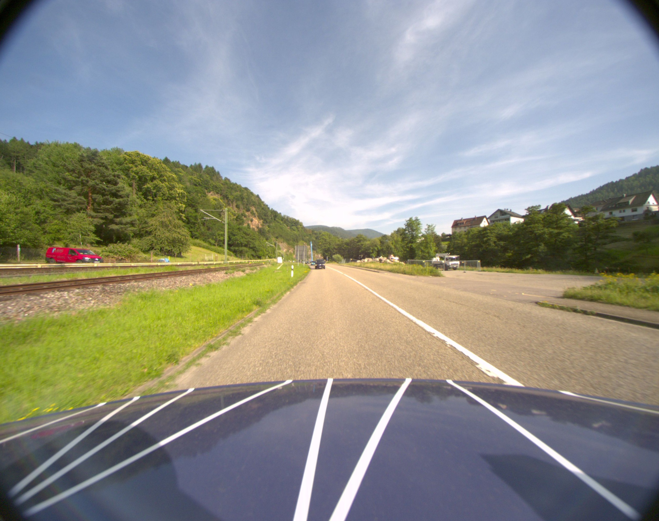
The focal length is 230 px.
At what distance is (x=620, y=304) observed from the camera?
642cm

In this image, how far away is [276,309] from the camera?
27.6 feet

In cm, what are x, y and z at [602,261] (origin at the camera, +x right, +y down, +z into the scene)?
(7615, -52, 6489)

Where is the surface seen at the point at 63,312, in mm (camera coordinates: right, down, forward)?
(-6393, 1177, 5530)

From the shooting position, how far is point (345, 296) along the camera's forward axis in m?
10.7

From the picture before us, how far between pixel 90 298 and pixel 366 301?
349 inches

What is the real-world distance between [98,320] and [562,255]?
99.2 m

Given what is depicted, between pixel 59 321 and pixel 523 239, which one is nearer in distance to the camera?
pixel 59 321

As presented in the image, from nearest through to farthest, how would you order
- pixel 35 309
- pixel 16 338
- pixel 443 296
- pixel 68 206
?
pixel 16 338, pixel 35 309, pixel 443 296, pixel 68 206

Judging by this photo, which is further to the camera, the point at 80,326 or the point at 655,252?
the point at 655,252

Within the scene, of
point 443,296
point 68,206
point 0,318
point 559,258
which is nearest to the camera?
point 0,318

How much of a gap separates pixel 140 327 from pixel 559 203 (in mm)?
98620

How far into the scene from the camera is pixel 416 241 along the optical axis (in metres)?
67.5

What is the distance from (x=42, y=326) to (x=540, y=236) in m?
95.9

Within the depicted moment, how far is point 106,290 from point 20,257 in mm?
28053

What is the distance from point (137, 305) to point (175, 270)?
1083 centimetres

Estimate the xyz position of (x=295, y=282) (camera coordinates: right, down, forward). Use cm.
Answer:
(-254, 138, 1665)

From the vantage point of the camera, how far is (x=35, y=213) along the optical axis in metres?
25.7

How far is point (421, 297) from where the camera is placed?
9.81 m

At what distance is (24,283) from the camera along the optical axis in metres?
8.94

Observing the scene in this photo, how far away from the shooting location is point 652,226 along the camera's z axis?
79.3 meters

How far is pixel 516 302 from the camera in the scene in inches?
320
